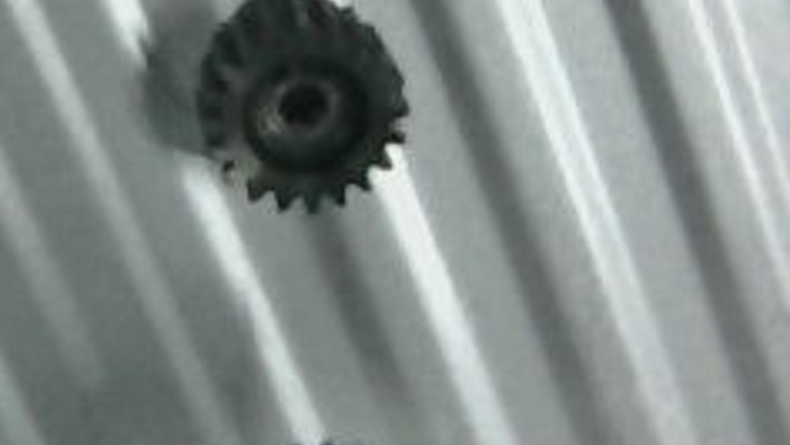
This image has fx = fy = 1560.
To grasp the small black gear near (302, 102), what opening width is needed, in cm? About 2.1 cm
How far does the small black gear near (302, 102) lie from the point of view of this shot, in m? About 0.163 m
